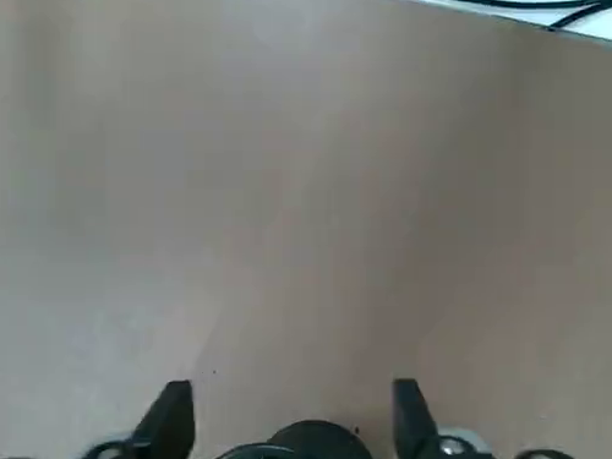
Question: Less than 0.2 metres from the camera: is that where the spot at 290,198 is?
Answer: Nope

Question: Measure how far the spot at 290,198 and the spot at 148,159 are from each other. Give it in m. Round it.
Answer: 0.13

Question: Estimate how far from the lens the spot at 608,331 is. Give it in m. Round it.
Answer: 0.27

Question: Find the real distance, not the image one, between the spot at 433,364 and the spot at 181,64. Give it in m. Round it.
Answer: 0.31

